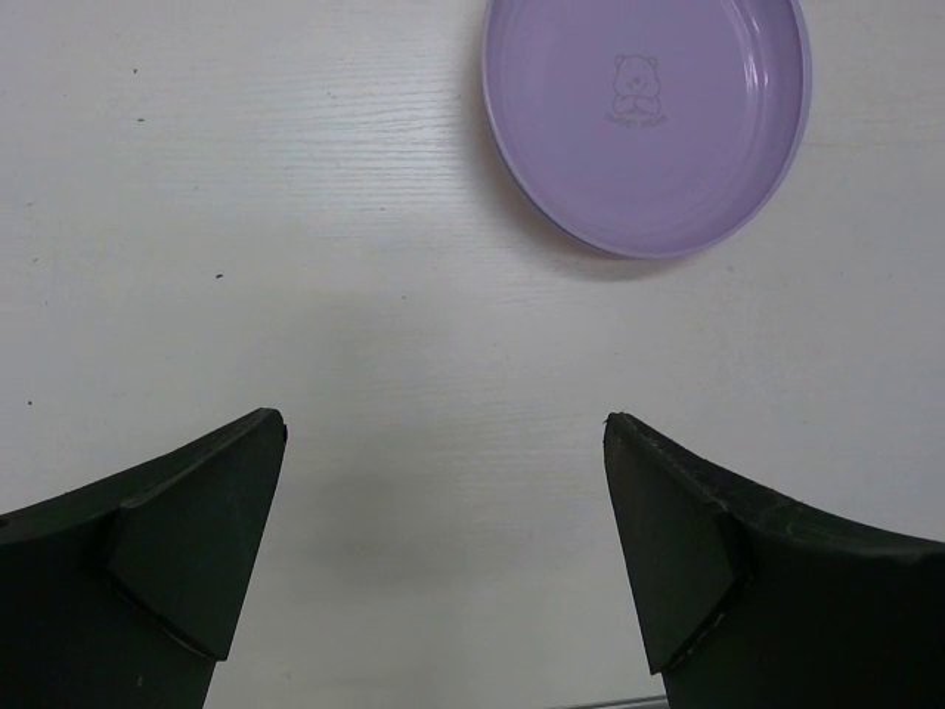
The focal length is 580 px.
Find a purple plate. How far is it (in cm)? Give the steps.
Position in the image: (647, 118)
Opposite edges: (493, 129), (802, 129)
Size in the image = 802 − 493 = 309 px
True size ≈ 18.2 cm
Depth = focal length × true size ÷ size in the image = 580 × 18.2 ÷ 309 = 34.2 cm
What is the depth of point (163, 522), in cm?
9.3
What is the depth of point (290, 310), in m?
0.349
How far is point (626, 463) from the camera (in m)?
0.129
